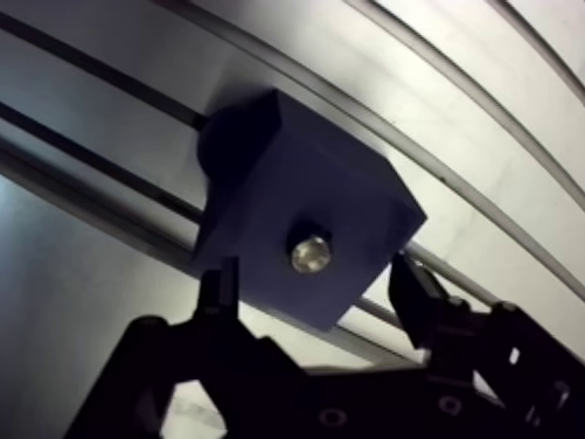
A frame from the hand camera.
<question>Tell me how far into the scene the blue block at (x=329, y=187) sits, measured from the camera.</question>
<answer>around 17.5 cm</answer>
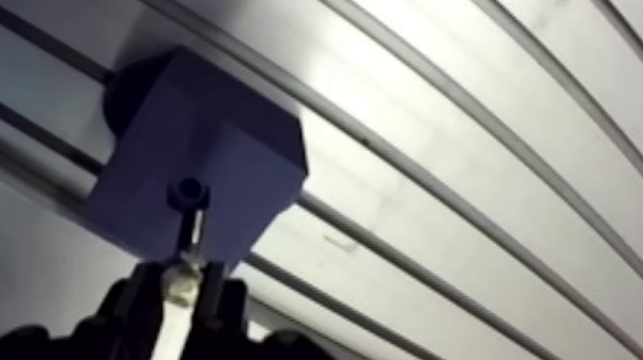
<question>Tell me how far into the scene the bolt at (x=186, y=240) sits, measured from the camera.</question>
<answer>around 18.6 cm</answer>
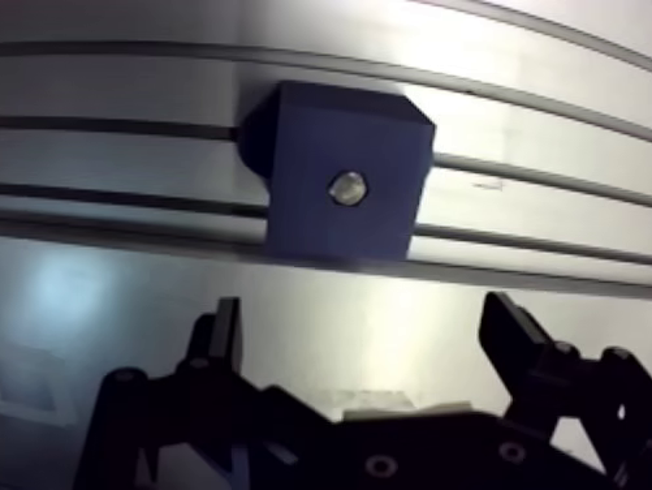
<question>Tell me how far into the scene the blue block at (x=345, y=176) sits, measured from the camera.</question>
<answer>around 23.3 cm</answer>
